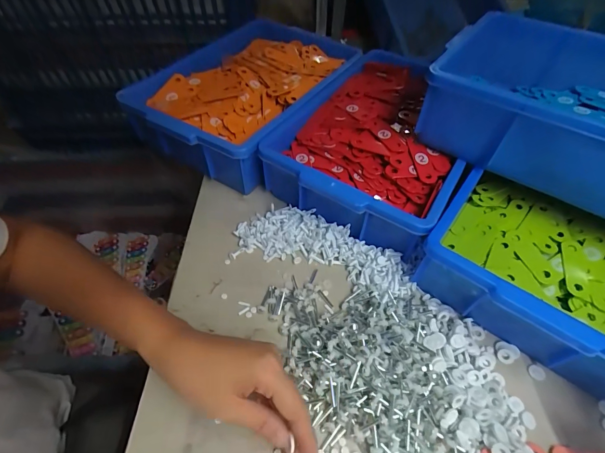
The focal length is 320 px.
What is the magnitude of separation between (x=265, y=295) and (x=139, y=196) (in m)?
0.862

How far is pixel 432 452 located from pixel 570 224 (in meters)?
0.330

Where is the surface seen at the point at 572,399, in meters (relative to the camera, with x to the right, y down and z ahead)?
(0.280, 0.179, 0.332)

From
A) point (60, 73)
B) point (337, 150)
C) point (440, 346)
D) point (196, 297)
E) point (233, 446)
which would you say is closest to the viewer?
point (233, 446)

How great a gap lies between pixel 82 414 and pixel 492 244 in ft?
1.742

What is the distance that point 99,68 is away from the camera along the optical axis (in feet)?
2.814

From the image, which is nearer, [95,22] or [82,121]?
[95,22]

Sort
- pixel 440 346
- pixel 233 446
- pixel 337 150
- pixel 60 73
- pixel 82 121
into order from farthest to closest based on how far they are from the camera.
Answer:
1. pixel 82 121
2. pixel 60 73
3. pixel 337 150
4. pixel 440 346
5. pixel 233 446

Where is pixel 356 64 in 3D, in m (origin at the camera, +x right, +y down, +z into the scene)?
(0.094, -0.284, 0.559)

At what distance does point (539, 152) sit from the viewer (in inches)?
13.82

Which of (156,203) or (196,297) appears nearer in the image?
(196,297)

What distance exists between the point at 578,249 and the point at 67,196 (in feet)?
4.341

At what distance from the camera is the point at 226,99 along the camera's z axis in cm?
49.9

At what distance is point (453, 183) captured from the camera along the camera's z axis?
0.392m

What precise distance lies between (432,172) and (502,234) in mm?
116

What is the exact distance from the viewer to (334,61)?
0.582 m

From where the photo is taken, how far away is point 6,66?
858 mm

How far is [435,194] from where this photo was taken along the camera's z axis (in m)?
0.382

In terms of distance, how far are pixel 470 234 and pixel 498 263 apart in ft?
0.152

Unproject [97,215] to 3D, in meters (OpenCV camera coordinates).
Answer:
(-0.726, -0.038, 1.135)

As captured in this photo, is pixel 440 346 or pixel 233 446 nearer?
pixel 233 446

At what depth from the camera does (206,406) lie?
25.3cm

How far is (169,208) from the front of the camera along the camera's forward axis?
1.102 metres
